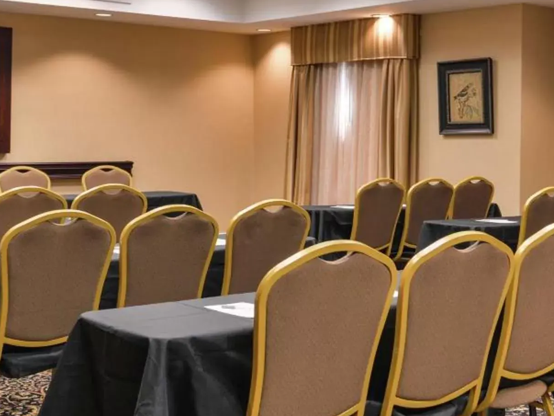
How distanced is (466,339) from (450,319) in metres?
0.12

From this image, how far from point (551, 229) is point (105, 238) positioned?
1728mm

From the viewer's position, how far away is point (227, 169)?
1225 centimetres

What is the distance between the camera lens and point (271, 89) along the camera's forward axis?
1212cm

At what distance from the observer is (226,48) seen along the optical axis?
12.1 m

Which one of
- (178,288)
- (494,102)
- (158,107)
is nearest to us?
(178,288)

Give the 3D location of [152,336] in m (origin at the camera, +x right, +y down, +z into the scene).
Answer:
(-0.32, 0.34, 2.60)

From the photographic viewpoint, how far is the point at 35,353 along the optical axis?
381cm

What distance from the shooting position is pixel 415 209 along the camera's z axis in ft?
24.9

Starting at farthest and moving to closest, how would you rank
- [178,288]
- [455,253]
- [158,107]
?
[158,107] > [178,288] > [455,253]

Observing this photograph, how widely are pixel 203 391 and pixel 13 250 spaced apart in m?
1.36

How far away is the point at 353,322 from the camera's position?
2.64 metres

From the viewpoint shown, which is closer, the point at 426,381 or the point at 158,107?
the point at 426,381

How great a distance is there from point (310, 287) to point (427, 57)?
26.1ft

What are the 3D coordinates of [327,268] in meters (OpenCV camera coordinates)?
(0.13, 0.16, 2.55)

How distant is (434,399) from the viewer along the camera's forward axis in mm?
2939

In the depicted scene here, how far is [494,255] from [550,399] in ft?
2.78

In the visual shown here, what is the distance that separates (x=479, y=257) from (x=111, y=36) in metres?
8.84

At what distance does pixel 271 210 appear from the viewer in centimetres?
466

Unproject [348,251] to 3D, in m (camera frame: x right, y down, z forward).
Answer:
(0.19, 0.11, 2.58)

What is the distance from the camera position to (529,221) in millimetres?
6238

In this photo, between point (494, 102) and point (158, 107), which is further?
point (158, 107)
